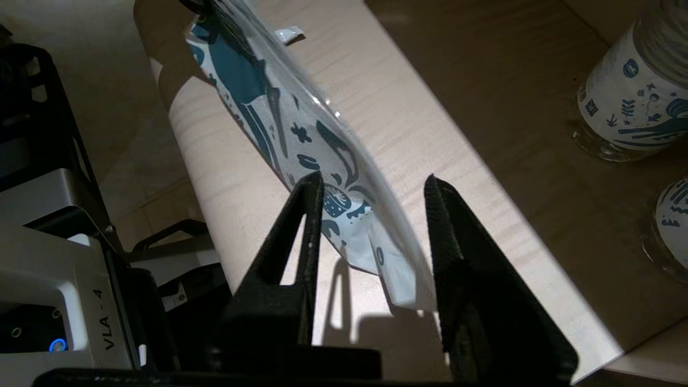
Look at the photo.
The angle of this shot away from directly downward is 22 degrees.
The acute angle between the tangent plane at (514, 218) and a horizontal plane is 0 degrees.
